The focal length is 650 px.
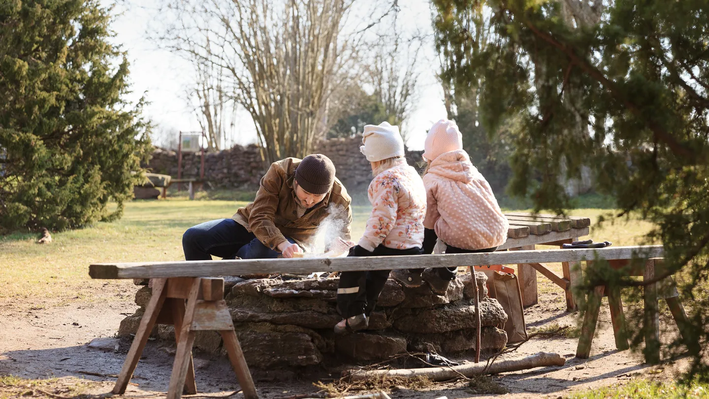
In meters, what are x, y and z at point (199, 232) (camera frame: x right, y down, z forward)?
(-1.21, 0.26, 5.07)

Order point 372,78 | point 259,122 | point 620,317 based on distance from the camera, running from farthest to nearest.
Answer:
1. point 372,78
2. point 259,122
3. point 620,317

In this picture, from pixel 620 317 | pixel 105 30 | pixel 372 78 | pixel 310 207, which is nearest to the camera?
pixel 620 317

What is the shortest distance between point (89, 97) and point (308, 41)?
922cm

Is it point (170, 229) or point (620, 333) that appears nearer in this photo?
point (620, 333)

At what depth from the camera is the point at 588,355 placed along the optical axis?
4629 millimetres

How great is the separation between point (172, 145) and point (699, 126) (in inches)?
1965

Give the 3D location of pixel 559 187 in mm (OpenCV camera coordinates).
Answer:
(903, -53, 2857)

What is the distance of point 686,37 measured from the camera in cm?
293

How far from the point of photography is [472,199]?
4.42 metres

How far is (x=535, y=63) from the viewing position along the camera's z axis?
2.84 meters

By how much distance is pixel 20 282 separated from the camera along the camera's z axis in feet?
24.1

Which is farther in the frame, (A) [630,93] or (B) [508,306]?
(B) [508,306]

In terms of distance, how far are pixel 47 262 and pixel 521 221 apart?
6273mm

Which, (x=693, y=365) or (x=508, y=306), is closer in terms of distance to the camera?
(x=693, y=365)

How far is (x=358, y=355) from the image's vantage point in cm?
436

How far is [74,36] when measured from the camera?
40.1ft

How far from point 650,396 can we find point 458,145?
202 centimetres

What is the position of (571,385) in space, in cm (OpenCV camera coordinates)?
(130, 111, 387)

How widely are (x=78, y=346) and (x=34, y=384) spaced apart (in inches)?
51.2

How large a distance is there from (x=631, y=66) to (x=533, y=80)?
1.50 ft

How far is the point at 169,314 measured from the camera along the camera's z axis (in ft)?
12.0

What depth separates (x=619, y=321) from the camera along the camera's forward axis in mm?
4234
